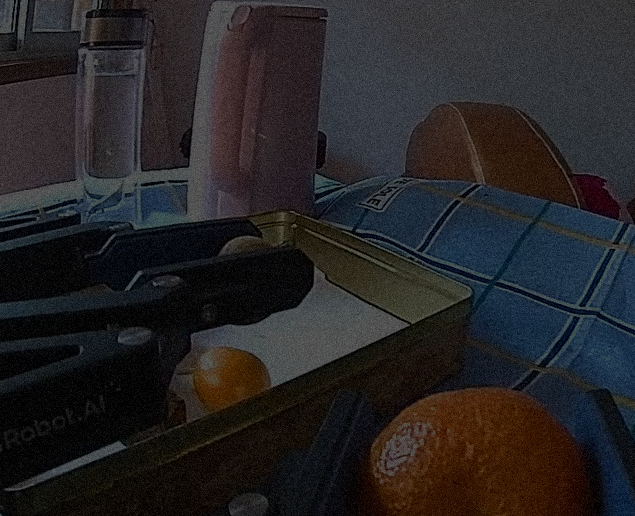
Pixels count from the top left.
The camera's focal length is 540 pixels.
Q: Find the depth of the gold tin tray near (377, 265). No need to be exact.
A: 39 centimeters
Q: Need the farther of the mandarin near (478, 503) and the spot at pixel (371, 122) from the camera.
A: the spot at pixel (371, 122)
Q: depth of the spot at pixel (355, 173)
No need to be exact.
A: 263 centimeters
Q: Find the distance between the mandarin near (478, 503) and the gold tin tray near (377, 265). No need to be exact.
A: 31 centimeters
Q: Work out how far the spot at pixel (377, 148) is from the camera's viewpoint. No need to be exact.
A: 257 centimeters
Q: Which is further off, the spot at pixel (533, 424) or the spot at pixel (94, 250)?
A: the spot at pixel (94, 250)
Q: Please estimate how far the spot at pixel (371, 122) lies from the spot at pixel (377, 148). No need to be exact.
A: 13 centimeters
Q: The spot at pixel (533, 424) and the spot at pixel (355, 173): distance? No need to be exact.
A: 258 centimeters
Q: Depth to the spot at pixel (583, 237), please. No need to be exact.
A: 43 centimeters
